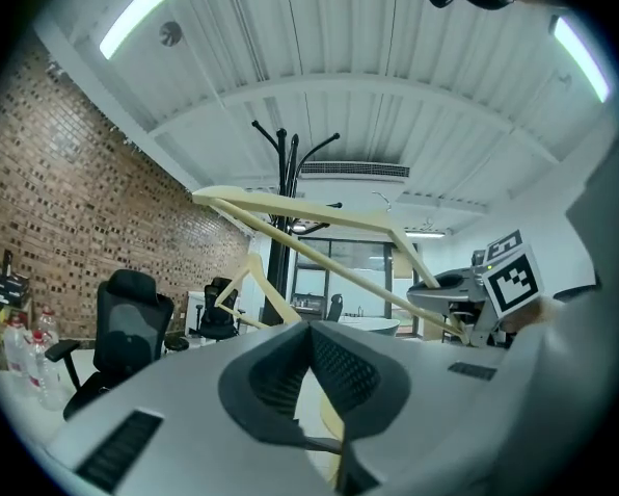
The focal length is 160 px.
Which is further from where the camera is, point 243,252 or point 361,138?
point 243,252

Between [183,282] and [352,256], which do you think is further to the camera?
[352,256]

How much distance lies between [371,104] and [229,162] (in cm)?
307.0

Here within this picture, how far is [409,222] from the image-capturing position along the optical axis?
508.6 cm

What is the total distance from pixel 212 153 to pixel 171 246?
2.24 meters

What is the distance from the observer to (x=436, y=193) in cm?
339.3

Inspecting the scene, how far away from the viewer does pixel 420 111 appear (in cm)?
154.0

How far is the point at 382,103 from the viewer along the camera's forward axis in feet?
5.25

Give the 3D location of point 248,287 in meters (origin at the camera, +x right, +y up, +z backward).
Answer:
(-2.492, -1.646, -6.258)

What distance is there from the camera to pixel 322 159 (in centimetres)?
289.1

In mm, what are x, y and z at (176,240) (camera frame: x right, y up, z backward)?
(-3039, 113, -3006)

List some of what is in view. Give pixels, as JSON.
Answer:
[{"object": "stand", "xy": [285, 237]}, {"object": "hanger", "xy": [319, 222]}]

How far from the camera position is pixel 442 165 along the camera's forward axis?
8.001ft

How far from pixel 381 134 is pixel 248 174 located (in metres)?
3.01

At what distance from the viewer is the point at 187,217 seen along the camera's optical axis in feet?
10.74

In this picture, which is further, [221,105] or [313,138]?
[313,138]

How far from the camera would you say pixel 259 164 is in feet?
10.34

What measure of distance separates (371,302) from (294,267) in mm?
3391
